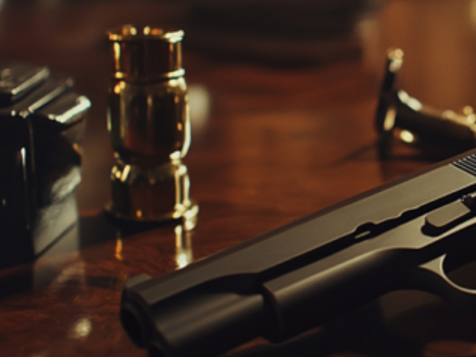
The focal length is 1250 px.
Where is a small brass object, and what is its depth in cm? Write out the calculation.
Location: (149, 126)
Edge pixels: (144, 27), (153, 221)
Size in the image = √((153 − 144)² + (221 − 27)²) = 194 px
Physical size ≈ 7.1 cm
Distance from the camera = focal length × physical size ÷ size in the image = 1250 × 7.1 ÷ 194 = 45.7 cm
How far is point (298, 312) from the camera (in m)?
0.353
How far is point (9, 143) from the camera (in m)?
0.408
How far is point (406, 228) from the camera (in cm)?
38.6
